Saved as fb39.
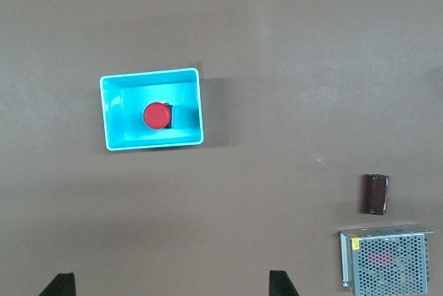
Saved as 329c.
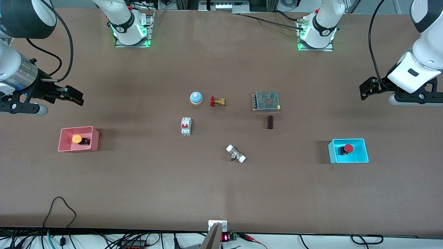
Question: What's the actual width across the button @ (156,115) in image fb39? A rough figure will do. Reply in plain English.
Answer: Maybe 4 cm.

